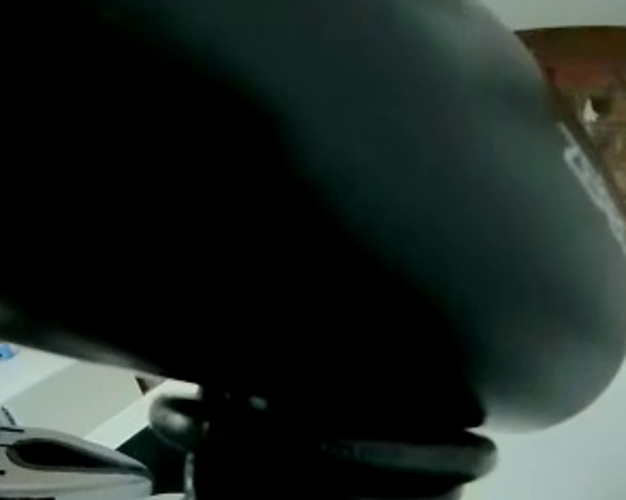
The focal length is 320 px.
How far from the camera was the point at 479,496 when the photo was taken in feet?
0.79

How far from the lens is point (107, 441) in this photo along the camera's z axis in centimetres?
41.4

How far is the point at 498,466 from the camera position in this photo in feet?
0.89

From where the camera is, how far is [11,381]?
0.82 meters

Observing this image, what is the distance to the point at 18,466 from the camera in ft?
0.34
